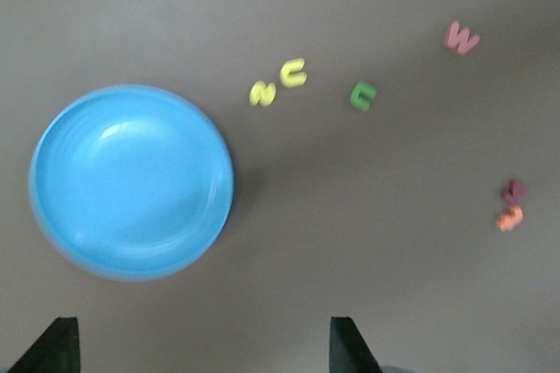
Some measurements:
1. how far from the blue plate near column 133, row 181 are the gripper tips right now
~296 mm.
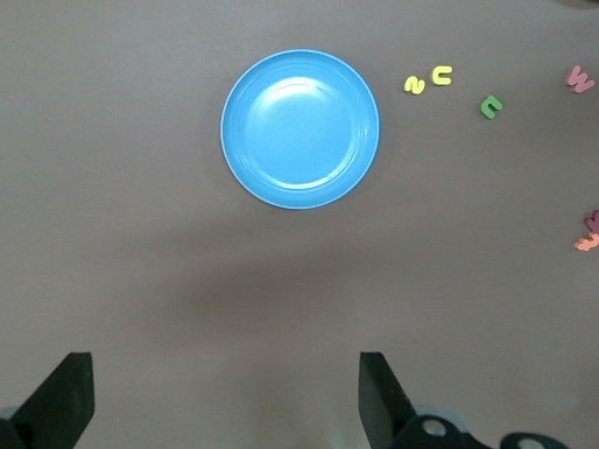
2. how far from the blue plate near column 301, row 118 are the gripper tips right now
~448 mm.
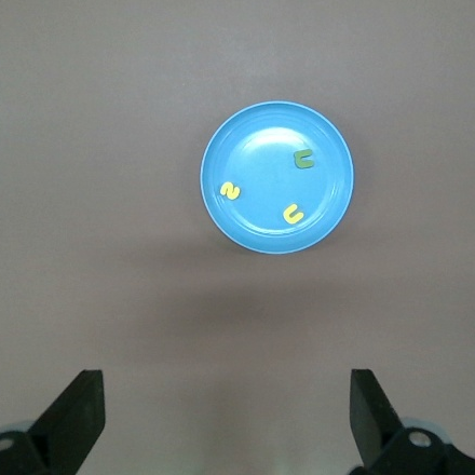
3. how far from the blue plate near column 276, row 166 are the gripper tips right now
~416 mm.
